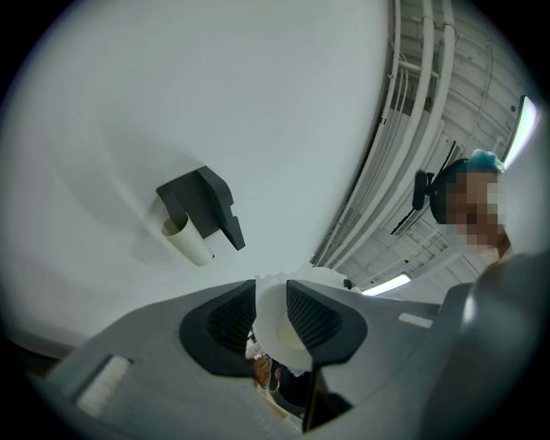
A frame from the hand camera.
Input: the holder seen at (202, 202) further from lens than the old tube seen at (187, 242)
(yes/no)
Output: yes
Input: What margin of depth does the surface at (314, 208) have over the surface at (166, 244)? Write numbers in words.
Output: six hundred eleven millimetres
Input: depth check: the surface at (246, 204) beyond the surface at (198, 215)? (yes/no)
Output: yes
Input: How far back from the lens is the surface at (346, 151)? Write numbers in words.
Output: seven hundred forty-two millimetres
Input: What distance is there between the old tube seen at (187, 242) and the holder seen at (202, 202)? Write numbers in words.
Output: one hundred twenty-two millimetres
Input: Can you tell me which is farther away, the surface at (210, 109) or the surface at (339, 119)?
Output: the surface at (339, 119)
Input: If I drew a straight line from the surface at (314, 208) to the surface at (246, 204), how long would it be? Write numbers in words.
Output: five hundred ninety-nine millimetres
